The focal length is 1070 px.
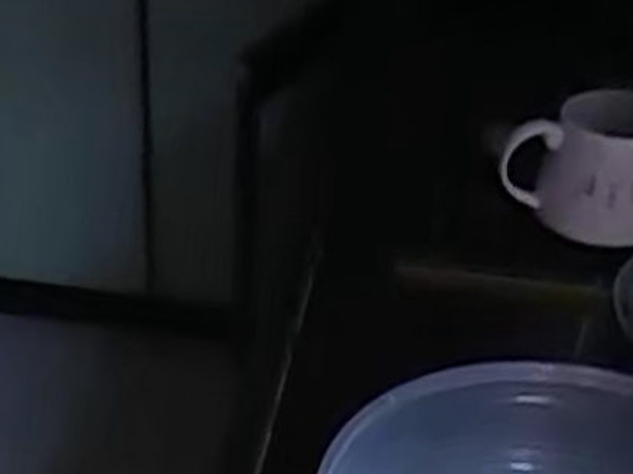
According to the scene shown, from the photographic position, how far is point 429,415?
60.3 centimetres

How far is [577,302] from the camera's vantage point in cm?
79.0

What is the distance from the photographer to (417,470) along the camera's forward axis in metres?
0.584

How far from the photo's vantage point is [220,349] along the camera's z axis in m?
1.575

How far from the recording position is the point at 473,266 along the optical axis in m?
0.802

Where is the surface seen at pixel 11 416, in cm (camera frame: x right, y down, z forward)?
(-49.6, 29.3, 168.2)

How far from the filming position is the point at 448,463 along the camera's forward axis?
1.949 ft

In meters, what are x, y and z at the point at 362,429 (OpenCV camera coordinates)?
(0.022, 0.101, 0.571)

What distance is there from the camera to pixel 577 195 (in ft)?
2.606

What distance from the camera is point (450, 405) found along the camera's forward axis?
610 millimetres

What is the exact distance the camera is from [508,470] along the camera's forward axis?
0.608 meters
